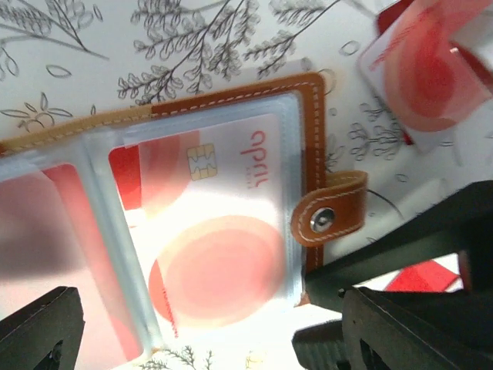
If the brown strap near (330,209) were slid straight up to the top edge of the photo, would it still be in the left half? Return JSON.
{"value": "no"}
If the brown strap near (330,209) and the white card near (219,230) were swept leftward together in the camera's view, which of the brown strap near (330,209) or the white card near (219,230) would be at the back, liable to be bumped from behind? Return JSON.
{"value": "the brown strap"}
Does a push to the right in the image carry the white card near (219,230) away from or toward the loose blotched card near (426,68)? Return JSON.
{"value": "toward"}
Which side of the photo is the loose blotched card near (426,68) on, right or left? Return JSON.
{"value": "right"}
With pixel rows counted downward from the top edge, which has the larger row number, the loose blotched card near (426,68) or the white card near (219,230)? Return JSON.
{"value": "the white card"}
